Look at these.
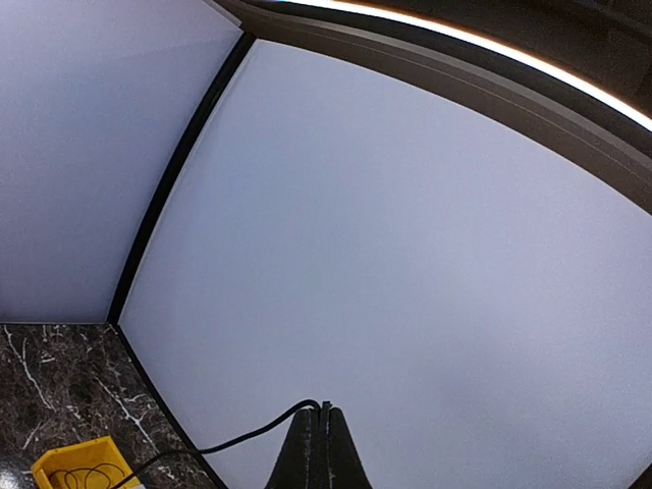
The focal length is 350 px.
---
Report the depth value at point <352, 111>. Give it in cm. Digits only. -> 63.1
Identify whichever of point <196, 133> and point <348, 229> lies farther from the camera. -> point <196, 133>
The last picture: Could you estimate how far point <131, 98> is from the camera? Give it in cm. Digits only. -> 69.1
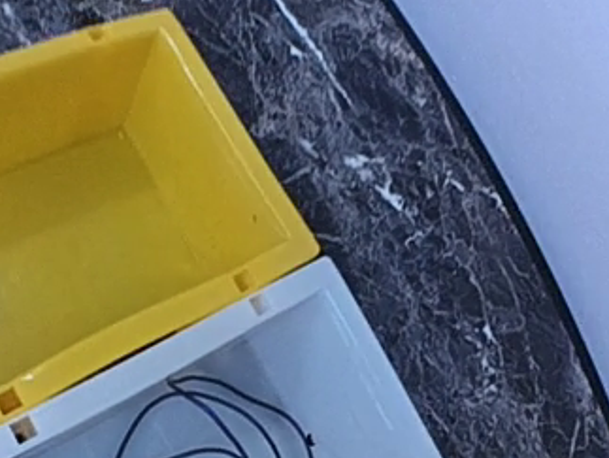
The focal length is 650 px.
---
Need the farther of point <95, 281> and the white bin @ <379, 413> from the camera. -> point <95, 281>
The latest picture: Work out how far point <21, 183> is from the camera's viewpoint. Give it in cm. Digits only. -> 27.4
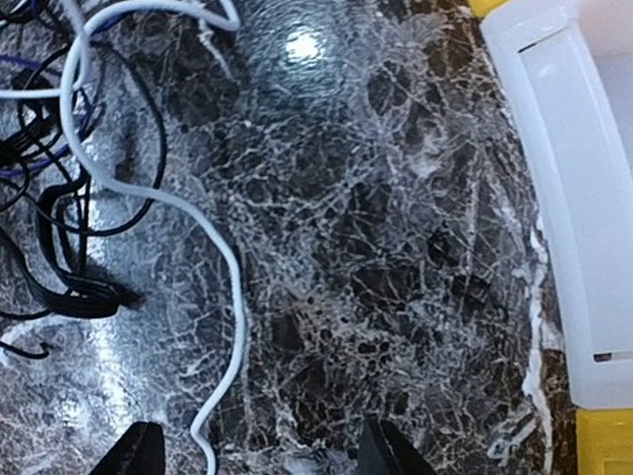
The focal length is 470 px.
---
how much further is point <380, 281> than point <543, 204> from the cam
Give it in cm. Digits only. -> 2.5
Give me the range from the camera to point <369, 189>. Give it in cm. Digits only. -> 15.1
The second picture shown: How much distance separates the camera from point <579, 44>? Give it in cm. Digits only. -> 37.3
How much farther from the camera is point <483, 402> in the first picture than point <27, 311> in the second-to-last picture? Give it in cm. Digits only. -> 20.2
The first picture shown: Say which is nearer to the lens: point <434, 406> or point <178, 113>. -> point <434, 406>
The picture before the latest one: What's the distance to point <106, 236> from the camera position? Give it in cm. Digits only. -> 28.3
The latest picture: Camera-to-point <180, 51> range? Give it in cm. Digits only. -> 15.3
